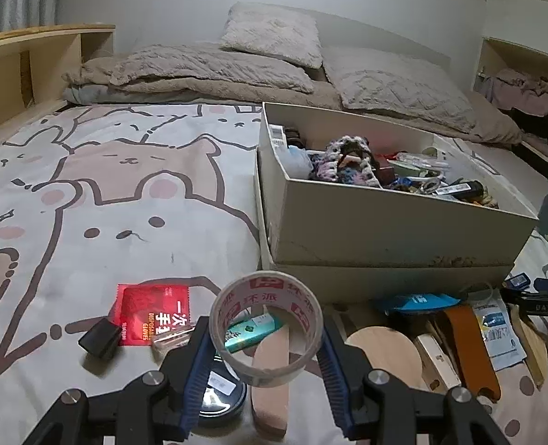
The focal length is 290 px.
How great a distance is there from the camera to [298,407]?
15.9cm

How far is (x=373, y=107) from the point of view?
0.90m

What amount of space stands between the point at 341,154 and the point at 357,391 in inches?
9.25

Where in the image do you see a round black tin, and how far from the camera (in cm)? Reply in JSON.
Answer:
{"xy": [219, 402], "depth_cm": 14.5}

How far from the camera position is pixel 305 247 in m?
0.21

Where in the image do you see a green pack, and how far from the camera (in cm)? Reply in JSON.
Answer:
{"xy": [254, 329], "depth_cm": 20.7}

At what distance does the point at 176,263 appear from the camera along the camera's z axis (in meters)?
0.26

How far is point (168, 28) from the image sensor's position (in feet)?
3.29

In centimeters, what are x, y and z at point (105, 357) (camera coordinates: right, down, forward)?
(-12.0, 9.3, 15.9)

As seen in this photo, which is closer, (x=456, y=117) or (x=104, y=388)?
(x=104, y=388)

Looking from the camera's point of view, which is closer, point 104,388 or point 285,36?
point 104,388

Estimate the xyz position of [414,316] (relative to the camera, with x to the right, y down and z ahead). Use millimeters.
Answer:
(131, 84, 230)

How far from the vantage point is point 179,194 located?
14.72 inches

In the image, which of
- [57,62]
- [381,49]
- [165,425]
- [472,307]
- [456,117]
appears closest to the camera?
[165,425]

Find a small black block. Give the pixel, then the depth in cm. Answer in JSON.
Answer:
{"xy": [101, 339], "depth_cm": 15.8}

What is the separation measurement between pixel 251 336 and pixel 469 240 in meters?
0.21

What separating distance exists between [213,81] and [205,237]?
689mm

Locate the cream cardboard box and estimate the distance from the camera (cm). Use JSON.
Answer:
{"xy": [382, 221], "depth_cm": 20.1}

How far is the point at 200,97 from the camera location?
2.656ft

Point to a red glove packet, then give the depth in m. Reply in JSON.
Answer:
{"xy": [155, 313], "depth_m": 0.206}

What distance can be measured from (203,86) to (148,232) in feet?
2.19

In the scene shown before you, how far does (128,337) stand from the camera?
183mm
